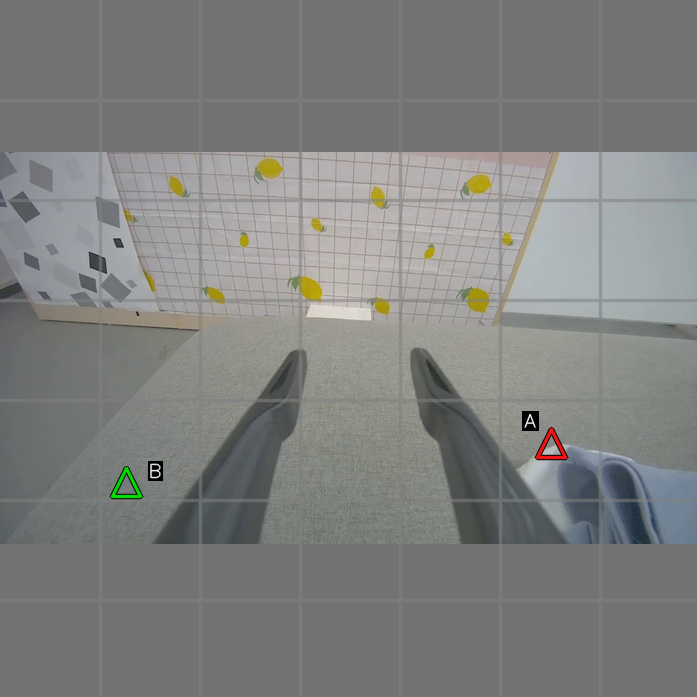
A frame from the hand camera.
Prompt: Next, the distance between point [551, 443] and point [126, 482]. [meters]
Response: 0.356 m

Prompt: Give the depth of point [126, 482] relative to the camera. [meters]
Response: 0.200 m

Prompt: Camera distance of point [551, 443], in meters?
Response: 0.233 m

